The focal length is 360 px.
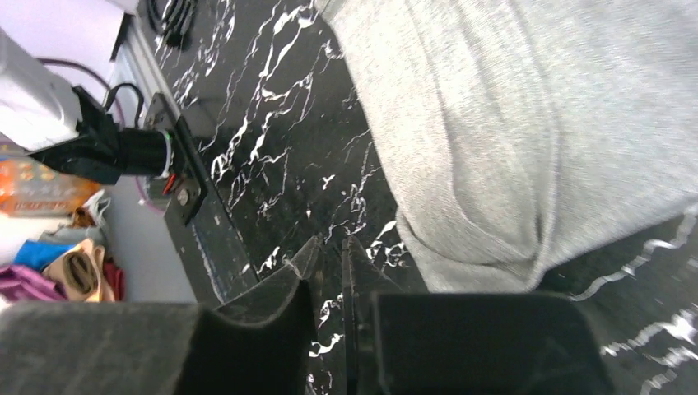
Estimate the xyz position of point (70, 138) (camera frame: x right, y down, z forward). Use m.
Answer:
(-0.275, -0.062, 0.348)

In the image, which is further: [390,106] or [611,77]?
[390,106]

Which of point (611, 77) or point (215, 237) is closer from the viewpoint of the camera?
point (611, 77)

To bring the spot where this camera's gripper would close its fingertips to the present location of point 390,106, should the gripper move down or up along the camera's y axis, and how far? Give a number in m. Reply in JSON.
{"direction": "up", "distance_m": 0.080}

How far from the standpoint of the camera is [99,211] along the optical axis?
642 millimetres

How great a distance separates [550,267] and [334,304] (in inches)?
6.37

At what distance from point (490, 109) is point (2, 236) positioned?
2.771 ft

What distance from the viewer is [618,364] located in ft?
0.550

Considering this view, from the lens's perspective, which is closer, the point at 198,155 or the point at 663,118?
the point at 663,118

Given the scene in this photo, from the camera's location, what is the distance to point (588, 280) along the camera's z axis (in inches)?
6.90

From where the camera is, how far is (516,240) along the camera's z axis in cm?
18.2

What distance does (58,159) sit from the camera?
362mm

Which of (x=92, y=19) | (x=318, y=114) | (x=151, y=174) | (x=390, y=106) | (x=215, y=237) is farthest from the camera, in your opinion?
(x=92, y=19)

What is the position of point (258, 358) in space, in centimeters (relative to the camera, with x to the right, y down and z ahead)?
(-1.3, 2.3, 5.1)

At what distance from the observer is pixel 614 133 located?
0.164m

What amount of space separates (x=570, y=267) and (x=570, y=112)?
78 mm

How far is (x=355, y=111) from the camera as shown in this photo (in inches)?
10.73

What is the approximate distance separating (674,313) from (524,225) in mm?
70

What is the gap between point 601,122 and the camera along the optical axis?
0.168 m

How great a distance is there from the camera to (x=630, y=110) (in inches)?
6.37

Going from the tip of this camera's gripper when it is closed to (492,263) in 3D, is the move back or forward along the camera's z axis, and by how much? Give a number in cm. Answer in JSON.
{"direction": "forward", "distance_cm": 4.0}

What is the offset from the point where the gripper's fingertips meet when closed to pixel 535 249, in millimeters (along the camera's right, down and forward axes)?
(101, 7, 28)

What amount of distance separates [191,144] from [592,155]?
42.4 cm

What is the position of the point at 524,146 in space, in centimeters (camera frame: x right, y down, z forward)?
(9.2, -2.9, 18.7)

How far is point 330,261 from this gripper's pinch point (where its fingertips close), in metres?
0.144

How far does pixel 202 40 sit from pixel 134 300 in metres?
0.427

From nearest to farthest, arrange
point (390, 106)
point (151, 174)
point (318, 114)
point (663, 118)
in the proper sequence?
point (663, 118) < point (390, 106) < point (318, 114) < point (151, 174)
